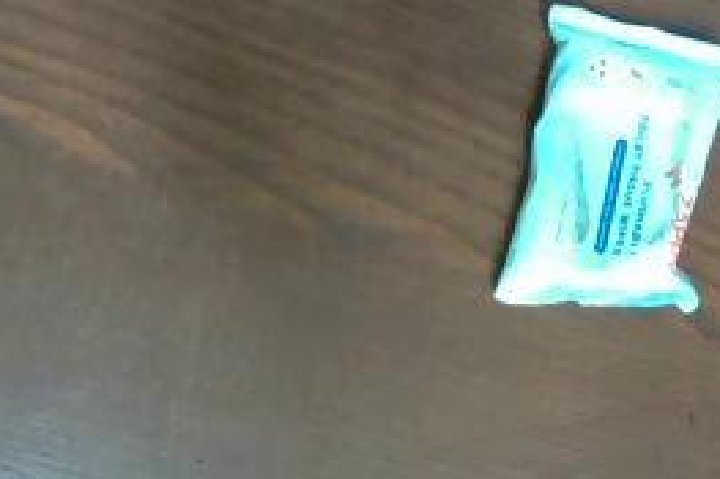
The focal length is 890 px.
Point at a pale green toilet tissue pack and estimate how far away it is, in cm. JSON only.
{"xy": [644, 80], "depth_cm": 36.6}
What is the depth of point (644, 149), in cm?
36.1
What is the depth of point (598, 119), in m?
0.36
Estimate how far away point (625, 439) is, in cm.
38.8
